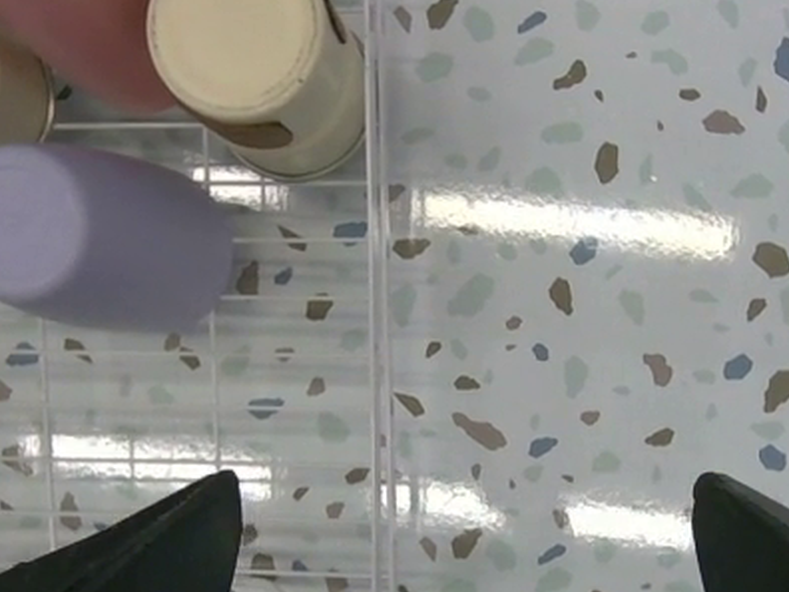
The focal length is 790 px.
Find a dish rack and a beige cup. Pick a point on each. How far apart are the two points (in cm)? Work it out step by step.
Dish rack: pixel (10, 431), depth ≈ 42.4 cm
Beige cup: pixel (254, 52), depth ≈ 27.4 cm
Difference in the image plane ≈ 22.4 cm
Depth difference = 42.4 - 27.4 = 15.0 cm
Straight-line distance = sqrt(difference in the image plane^2 + depth difference^2) = sqrt(22.4^2 + 15.0^2) = 27.0 cm
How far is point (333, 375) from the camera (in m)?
0.415
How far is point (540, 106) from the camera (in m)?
0.400
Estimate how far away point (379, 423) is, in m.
0.416
